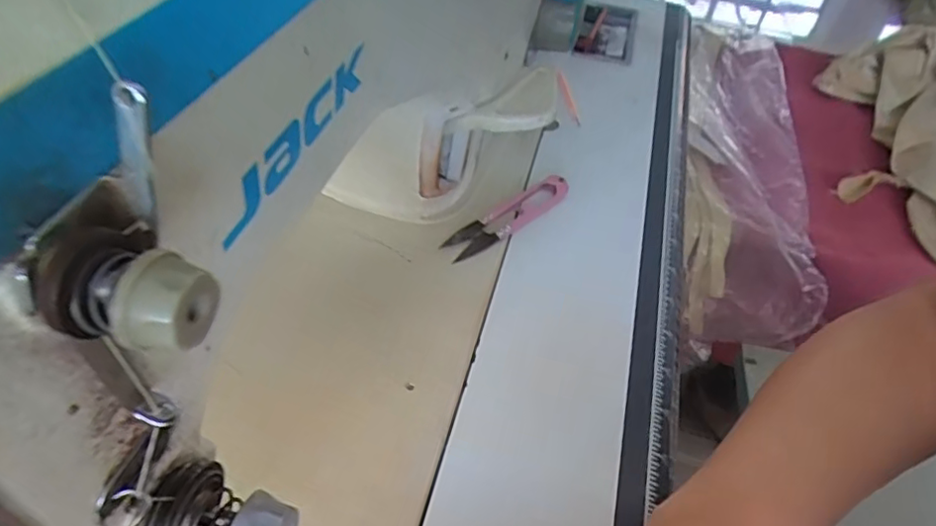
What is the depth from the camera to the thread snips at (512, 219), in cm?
39.0
